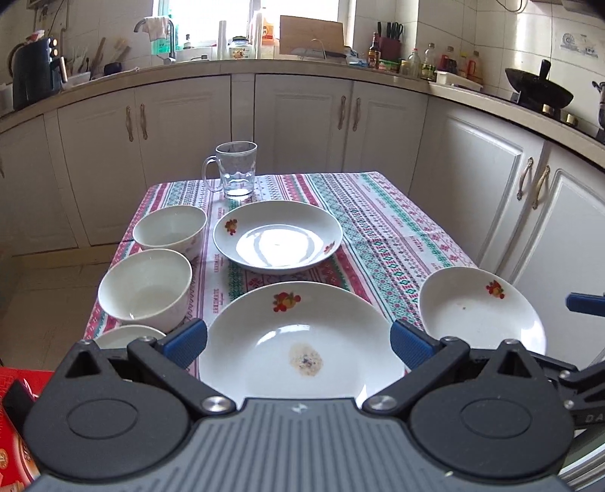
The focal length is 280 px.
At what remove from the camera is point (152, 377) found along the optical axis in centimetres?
7.1

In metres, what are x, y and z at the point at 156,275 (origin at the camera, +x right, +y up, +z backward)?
(-0.171, -0.024, -0.308)

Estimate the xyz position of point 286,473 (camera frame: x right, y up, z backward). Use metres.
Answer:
(-0.002, -0.039, -0.040)

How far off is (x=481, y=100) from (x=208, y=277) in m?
0.978

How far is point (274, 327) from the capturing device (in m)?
0.288

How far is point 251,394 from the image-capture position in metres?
0.224

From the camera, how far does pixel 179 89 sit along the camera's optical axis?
828mm

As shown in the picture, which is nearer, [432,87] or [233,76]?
[233,76]

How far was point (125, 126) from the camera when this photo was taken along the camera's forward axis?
848 millimetres

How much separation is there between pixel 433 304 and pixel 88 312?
1240 mm

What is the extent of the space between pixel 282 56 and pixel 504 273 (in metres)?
1.383

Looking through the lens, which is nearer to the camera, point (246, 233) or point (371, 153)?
point (246, 233)

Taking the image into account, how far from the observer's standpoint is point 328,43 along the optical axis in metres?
1.173

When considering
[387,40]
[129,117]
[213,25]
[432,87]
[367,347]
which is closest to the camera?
[367,347]

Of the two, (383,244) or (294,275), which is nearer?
(294,275)

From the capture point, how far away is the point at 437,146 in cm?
105.2

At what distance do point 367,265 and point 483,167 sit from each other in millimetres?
770

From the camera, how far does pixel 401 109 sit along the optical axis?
3.429ft

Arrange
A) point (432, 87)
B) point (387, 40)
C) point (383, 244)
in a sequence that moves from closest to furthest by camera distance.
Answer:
1. point (383, 244)
2. point (432, 87)
3. point (387, 40)

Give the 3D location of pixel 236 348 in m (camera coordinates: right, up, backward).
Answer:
(-0.061, -0.090, -0.257)

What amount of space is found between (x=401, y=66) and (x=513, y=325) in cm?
141.1

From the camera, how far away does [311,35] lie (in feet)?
3.731

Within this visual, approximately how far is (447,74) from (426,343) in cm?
142.9
